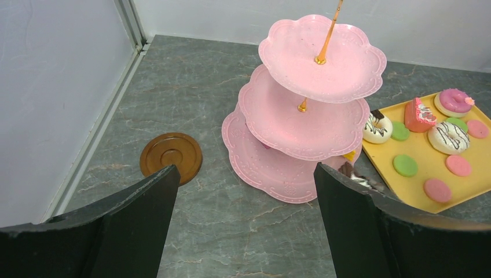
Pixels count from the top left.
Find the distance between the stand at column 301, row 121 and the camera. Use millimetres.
391 mm

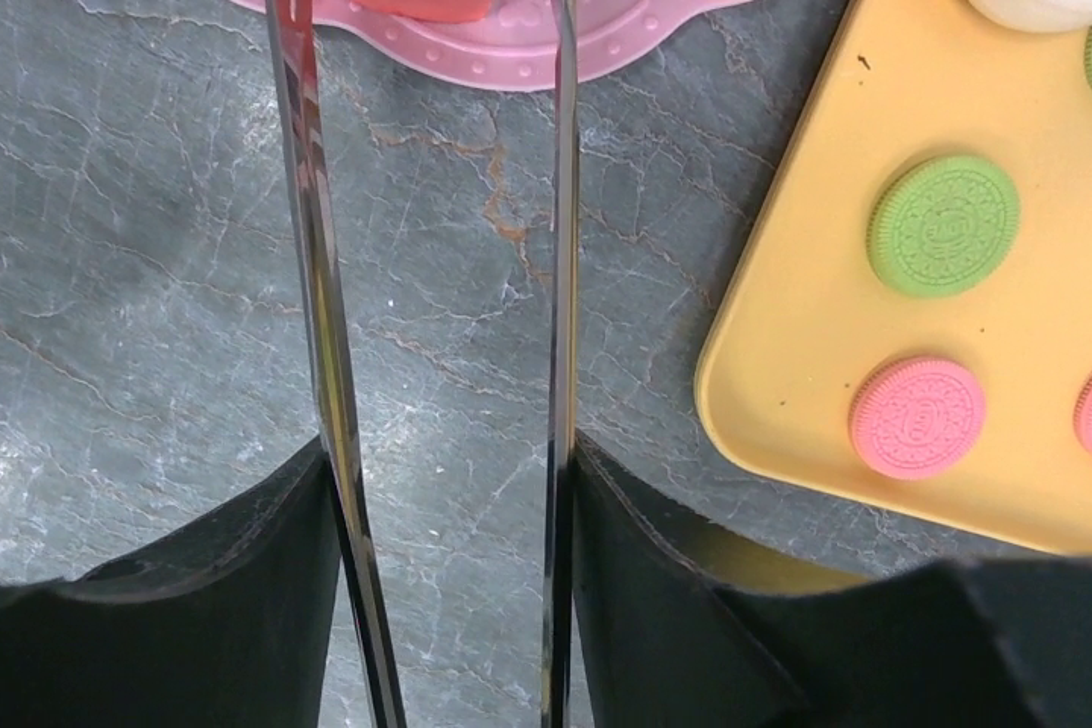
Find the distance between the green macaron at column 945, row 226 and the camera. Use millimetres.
203 mm

